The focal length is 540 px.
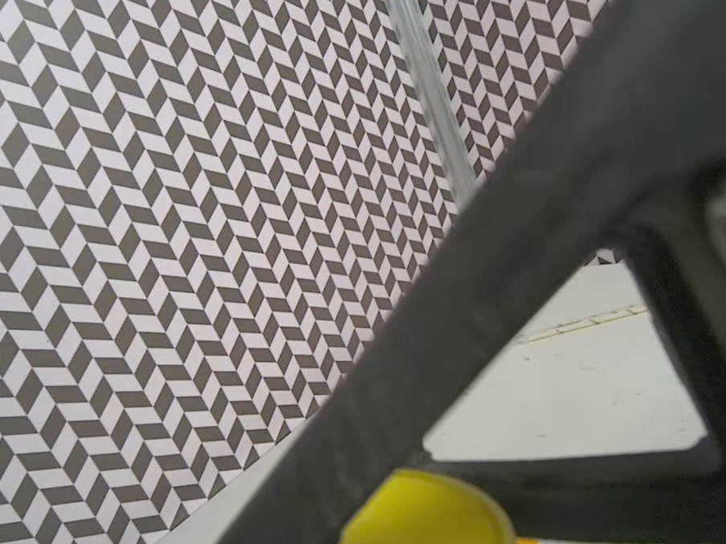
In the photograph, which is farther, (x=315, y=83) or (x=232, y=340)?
(x=315, y=83)

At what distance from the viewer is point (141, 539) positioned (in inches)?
21.82

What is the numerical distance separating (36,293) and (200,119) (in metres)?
0.243

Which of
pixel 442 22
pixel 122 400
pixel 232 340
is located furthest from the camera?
pixel 442 22

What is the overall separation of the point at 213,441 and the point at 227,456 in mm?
25

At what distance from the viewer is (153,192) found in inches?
22.91

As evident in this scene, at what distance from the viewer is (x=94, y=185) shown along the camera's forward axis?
54.6 centimetres

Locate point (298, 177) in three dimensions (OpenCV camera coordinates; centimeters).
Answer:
(-7.9, -10.9, 69.3)

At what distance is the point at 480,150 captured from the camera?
0.812 meters

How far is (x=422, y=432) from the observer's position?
0.180 ft

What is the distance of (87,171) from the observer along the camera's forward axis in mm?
543

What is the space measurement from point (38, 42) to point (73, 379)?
0.302 metres

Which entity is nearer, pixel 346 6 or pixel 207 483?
pixel 207 483

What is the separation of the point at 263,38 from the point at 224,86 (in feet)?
0.273

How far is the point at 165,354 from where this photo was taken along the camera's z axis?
0.582m

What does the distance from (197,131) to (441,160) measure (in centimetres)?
37.7

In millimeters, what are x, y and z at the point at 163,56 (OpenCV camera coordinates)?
(-213, -215, 593)

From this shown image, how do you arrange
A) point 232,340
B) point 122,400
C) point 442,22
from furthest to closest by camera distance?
point 442,22
point 232,340
point 122,400

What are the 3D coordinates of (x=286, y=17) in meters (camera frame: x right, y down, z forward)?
(-0.093, -0.296, 0.690)

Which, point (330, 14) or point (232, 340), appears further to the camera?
point (330, 14)

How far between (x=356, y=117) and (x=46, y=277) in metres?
0.431

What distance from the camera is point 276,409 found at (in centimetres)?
65.8

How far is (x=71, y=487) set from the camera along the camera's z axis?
20.46 inches
